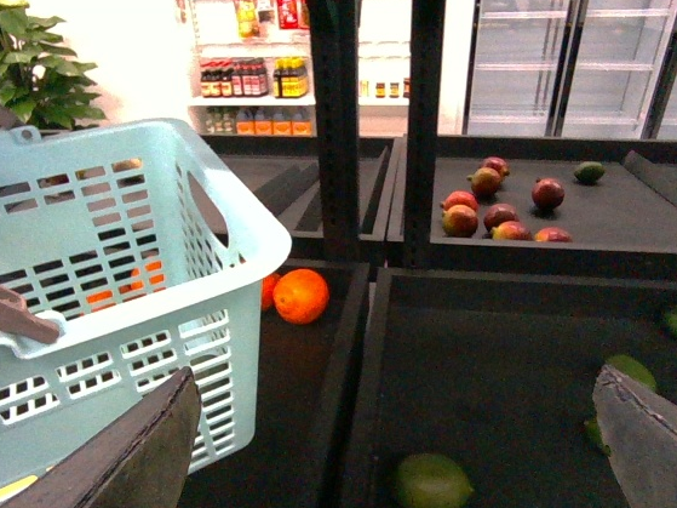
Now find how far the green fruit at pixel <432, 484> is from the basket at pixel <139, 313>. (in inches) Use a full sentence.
The distance of the basket at pixel <139, 313> from the green fruit at pixel <432, 484> is about 15.3 in.

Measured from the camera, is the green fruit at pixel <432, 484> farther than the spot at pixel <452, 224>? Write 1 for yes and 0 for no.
0

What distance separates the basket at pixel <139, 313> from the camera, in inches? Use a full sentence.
The camera is separated from the basket at pixel <139, 313> by 9.3 in.

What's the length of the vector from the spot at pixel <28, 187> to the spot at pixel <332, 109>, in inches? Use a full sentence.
Measured point to point, the spot at pixel <28, 187> and the spot at pixel <332, 109> are 15.3 in apart.

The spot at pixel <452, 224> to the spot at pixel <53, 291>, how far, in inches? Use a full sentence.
Measured in 3D, the distance from the spot at pixel <452, 224> to the spot at pixel <53, 291> is 31.1 in.

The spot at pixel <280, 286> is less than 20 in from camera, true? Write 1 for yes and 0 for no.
0

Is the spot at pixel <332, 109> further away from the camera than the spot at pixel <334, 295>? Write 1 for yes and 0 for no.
0

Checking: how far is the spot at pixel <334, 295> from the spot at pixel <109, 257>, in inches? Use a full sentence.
The segment joining the spot at pixel <334, 295> and the spot at pixel <109, 257> has a length of 15.8 in.

